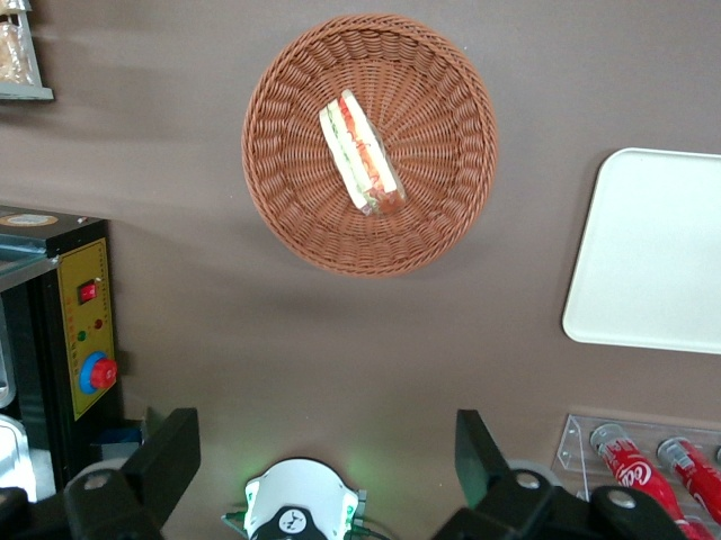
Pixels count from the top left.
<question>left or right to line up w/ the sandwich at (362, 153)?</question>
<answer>Right.</answer>
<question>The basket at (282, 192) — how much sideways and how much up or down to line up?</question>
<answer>Left 8.9 centimeters, up 9.1 centimeters.</answer>
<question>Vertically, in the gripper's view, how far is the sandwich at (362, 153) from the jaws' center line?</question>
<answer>Up 13.0 centimeters.</answer>
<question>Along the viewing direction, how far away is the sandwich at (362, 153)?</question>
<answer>46.1 centimeters.</answer>
